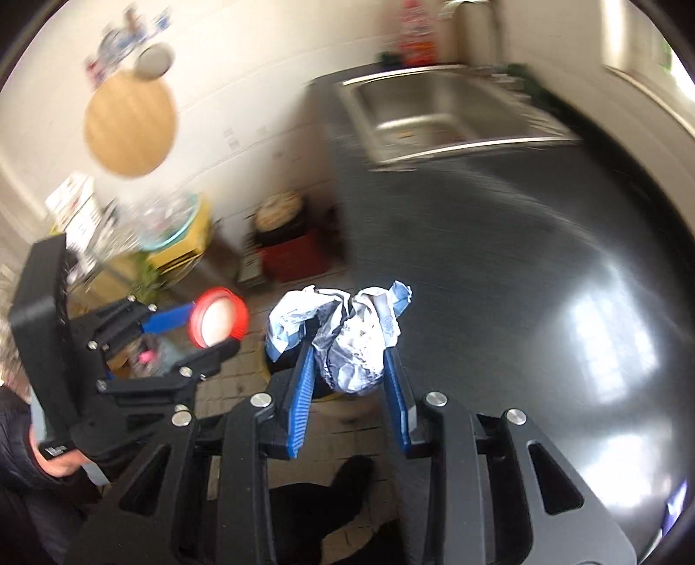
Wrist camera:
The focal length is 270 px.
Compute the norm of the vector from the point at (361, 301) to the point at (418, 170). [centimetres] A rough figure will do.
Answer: Looks like 28 centimetres.
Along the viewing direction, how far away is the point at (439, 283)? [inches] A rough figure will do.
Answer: Looks like 10 inches.
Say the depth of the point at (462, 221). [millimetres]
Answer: It's roughly 270 millimetres from the lens.
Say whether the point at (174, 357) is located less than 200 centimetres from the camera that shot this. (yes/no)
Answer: Yes.
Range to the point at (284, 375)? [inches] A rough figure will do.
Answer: It's roughly 4 inches from the lens.
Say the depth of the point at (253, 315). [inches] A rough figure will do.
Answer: The depth is 48 inches.
